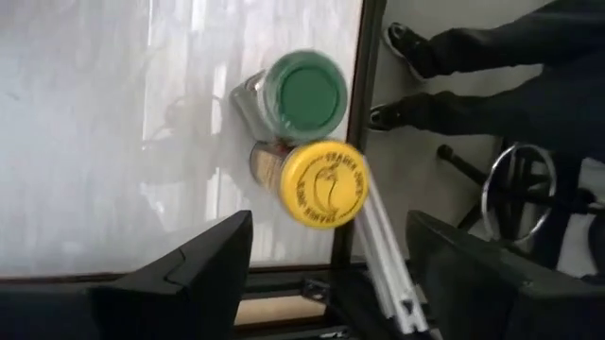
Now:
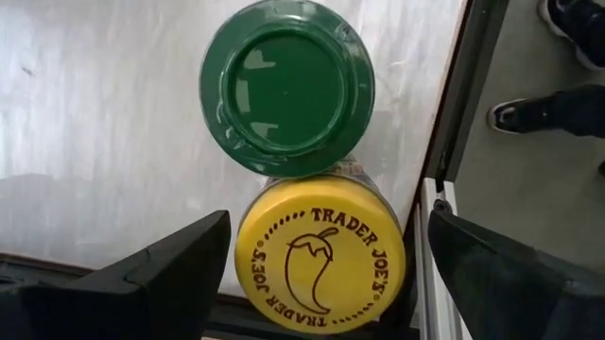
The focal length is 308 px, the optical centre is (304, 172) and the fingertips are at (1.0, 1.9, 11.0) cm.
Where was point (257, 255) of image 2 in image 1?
[300, 184]
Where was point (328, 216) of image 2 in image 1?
[333, 157]
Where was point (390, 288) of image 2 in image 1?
[364, 192]
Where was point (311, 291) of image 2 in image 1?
[328, 200]
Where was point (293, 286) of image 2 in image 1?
[319, 198]
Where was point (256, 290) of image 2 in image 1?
[298, 207]
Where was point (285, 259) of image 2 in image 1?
[314, 183]
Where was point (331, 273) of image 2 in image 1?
[337, 188]
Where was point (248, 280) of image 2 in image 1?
[294, 200]
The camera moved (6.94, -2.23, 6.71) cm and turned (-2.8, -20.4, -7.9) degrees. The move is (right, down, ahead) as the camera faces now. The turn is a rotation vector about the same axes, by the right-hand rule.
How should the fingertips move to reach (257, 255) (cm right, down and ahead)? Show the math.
Match in image 1: (300, 184)
Lens distortion: small
Corrected for the turn = (300, 184) rotated by (2.8, 20.4, 7.9) degrees = (413, 176)
Shift in x = 413 − 257 = 156 px
Pixels from centre = 413 − 304 = 109 px
Depth = (focal length × move right − pixels from centre × move ahead) / shift = (308 × 6.94 − 109 × 6.71) / 156 = (2137.52 − 731.39) / 156 = 1406.13 / 156 = 9.0 cm
Right of the camera = (x − centre x) × depth / focal length = (257 − 304) × 9.0 / 308 = -1.4 cm
Down from the camera = (y − centre y) × depth / focal length = (255 − 172) × 9.0 / 308 = 2.4 cm
Offset = (right, down, depth) − fingertips = (-1.4, 2.4, 9.0) − (1.0, 1.9, 11.0) = (-2.4, 0.5, -2.0) cm
Between the fingers? maybe
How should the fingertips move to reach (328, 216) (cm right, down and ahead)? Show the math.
Match in image 1: (333, 157)
Lens distortion: small
Corrected for the turn = (333, 157) rotated by (2.8, 20.4, 7.9) degrees = (456, 152)
Shift in x = 456 − 328 = 128 px
Pixels from centre = 456 − 304 = 152 px
Depth = (focal length × move right − pixels from centre × move ahead) / shift = (308 × 6.94 − 152 × 6.71) / 128 = (2137.52 − 1019.92) / 128 = 1117.6 / 128 = 8.7 cm
Right of the camera = (x − centre x) × depth / focal length = (328 − 304) × 8.7 / 308 = 0.7 cm
Down from the camera = (y − centre y) × depth / focal length = (216 − 172) × 8.7 / 308 = 1.2 cm
Offset = (right, down, depth) − fingertips = (0.7, 1.2, 8.7) − (1.0, 1.9, 11.0) = (-0.3, -0.7, -2.3) cm
Between the fingers? maybe
